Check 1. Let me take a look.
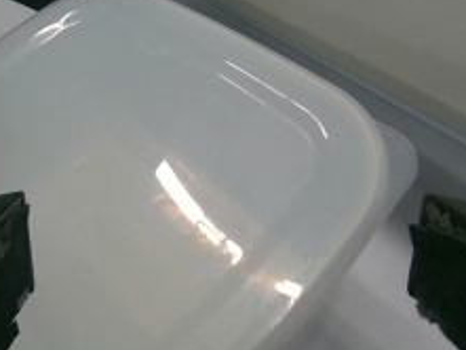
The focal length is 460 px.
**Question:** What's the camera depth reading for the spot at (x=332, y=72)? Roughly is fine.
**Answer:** Approximately 20 centimeters

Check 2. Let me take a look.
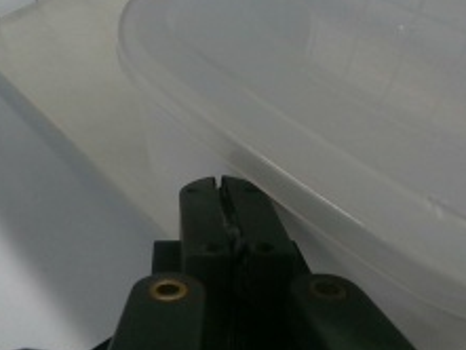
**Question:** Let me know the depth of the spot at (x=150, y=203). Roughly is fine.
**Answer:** Approximately 16 centimeters

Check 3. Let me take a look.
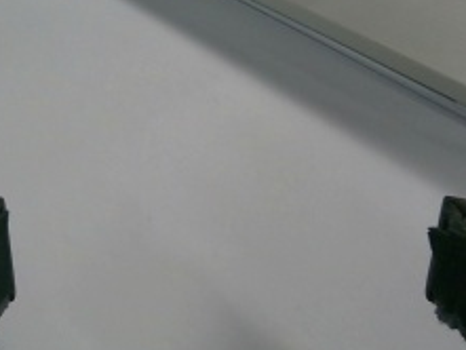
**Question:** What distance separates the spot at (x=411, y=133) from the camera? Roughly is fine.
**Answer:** Approximately 22 centimeters

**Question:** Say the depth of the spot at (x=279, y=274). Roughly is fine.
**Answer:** Approximately 17 centimeters

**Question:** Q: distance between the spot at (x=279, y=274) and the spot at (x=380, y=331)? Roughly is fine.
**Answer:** Approximately 4 centimeters

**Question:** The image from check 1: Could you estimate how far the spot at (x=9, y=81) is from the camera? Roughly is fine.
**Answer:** Approximately 14 centimeters

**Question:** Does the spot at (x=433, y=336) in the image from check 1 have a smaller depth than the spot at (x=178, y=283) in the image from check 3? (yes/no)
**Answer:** Yes

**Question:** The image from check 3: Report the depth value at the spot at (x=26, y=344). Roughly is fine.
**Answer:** Approximately 15 centimeters

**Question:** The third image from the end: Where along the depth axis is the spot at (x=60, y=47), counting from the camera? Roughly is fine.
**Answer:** Approximately 14 centimeters

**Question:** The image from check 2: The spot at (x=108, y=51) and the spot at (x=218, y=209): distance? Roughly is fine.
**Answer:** Approximately 15 centimeters

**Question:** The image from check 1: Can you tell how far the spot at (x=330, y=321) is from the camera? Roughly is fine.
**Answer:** Approximately 15 centimeters

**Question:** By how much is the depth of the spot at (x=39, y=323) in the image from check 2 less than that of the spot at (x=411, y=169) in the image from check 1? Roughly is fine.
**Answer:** 3 centimeters

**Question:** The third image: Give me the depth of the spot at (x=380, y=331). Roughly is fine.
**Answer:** Approximately 16 centimeters

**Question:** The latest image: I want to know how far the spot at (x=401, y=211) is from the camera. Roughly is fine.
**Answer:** Approximately 19 centimeters

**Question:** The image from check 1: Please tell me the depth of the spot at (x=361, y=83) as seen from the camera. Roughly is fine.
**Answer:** Approximately 19 centimeters

